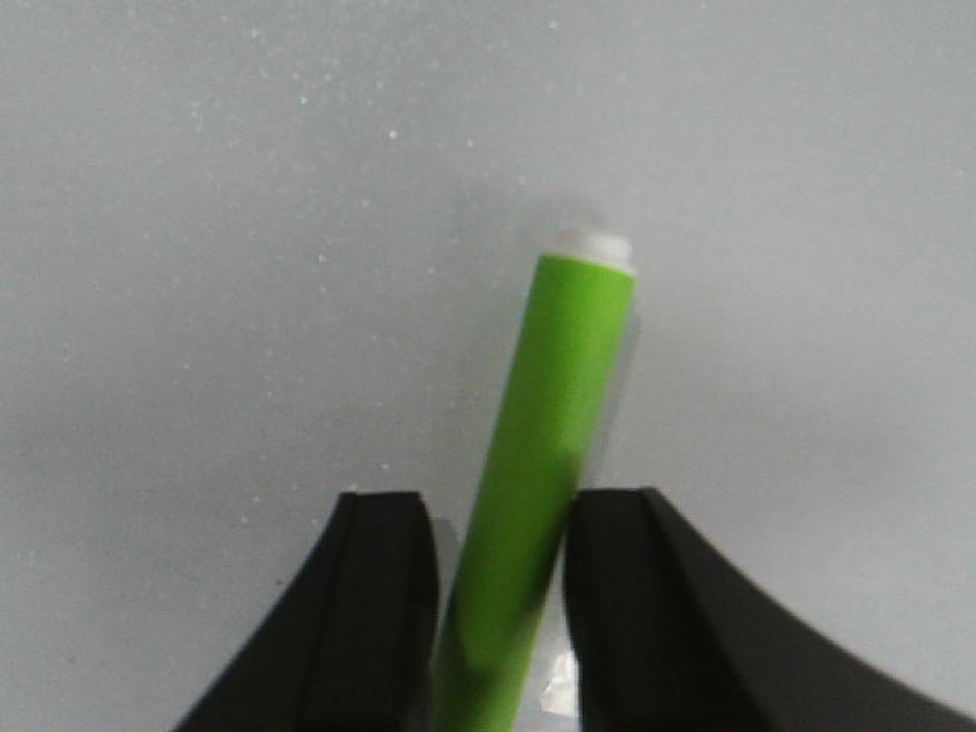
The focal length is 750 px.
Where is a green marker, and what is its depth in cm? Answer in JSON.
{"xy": [581, 293], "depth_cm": 10.9}
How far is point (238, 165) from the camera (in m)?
0.127
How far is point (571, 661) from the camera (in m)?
0.130
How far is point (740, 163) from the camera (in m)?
0.126
